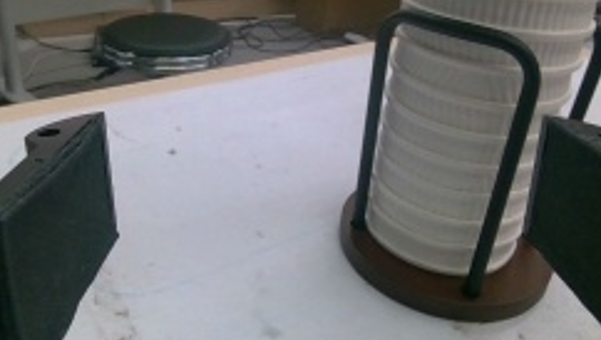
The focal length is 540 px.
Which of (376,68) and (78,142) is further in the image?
(376,68)

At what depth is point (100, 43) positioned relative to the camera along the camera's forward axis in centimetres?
119.8

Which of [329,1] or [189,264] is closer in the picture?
[189,264]

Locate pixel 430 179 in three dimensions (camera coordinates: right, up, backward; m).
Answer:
(0.056, -0.004, -0.239)

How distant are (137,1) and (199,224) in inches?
72.15

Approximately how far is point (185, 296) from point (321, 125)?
7.97 inches

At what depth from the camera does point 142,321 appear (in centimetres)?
23.1

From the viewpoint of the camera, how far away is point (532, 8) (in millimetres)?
197

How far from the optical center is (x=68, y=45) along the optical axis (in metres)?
2.262

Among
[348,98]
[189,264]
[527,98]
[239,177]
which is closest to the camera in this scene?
[527,98]

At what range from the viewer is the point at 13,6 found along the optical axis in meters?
1.653

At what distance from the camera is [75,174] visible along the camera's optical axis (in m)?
0.084

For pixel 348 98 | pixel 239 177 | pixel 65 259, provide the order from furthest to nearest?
pixel 348 98, pixel 239 177, pixel 65 259

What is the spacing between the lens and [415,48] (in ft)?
0.738

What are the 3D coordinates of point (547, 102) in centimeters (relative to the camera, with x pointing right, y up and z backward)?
(9.9, 2.7, -22.1)

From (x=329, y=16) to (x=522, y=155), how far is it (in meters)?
2.537

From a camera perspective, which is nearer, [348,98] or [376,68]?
[376,68]

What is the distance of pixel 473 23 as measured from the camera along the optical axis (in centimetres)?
20.5

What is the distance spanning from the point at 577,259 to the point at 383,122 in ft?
0.554

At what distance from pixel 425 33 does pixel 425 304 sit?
4.71 inches

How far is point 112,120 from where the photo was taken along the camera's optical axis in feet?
1.269

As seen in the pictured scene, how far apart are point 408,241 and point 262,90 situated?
0.242 m

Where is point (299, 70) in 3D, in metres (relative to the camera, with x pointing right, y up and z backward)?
(-0.002, 0.095, -0.508)
